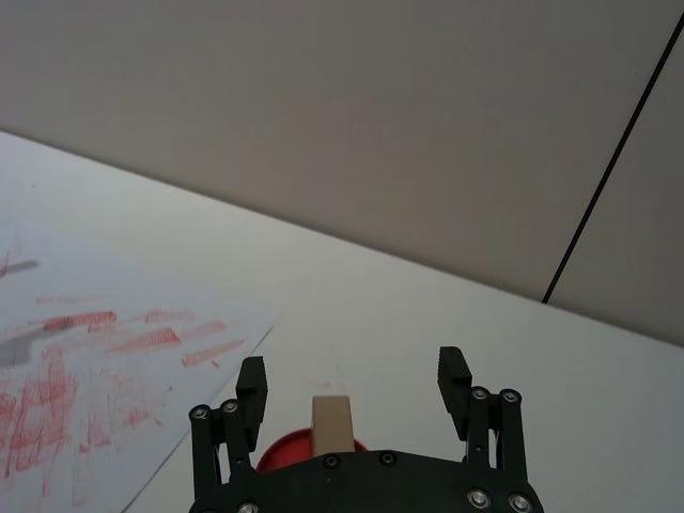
Q: For the log: distance between the spot at pixel (394, 22) and the spot at pixel (615, 64)? [centimetres]
A: ~16.0 cm
Q: what depth is the spot at pixel (152, 471) at
[centimetres]
A: Estimated at 20.9 cm.
Q: Camera-to-spot at pixel (394, 22) range? [centimetres]
A: Depth: 32.6 cm.
Q: Please estimate how far the spot at pixel (650, 341) lies from the spot at pixel (568, 294). [centimetres]
A: About 7.5 cm apart.
Q: Find the real distance, not the image one, between the spot at pixel (152, 471) and the spot at pixel (239, 20). [centimetres]
A: That's roughly 35.5 cm.
Q: What is the depth value of the spot at pixel (200, 201)? [centimetres]
A: It's about 45.8 cm away.
Q: Am I right that the spot at pixel (239, 20) is closer to the camera than the spot at pixel (615, 64), or not?
A: no
Q: depth of the spot at pixel (568, 294)
[centimetres]
A: Depth: 38.2 cm.
